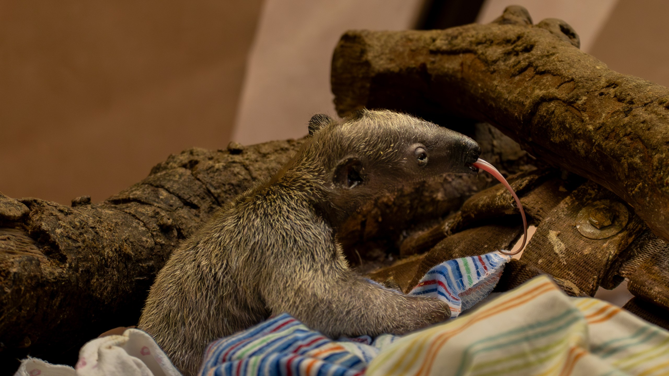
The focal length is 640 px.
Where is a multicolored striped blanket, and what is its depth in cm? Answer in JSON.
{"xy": [342, 354], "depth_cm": 37.3}
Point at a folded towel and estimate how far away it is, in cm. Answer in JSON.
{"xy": [110, 358], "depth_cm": 40.7}
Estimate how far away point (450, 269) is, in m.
0.517
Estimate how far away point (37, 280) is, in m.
0.436
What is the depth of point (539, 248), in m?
0.532
